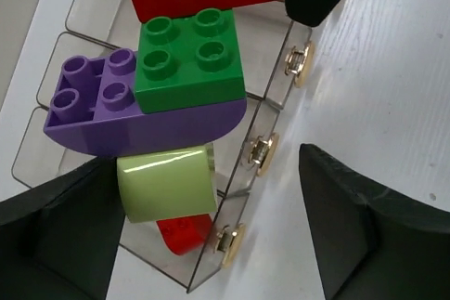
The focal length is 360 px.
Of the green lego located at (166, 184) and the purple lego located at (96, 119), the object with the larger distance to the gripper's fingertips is the purple lego.
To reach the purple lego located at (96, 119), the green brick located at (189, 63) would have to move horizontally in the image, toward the left.
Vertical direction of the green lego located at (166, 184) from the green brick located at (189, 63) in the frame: down
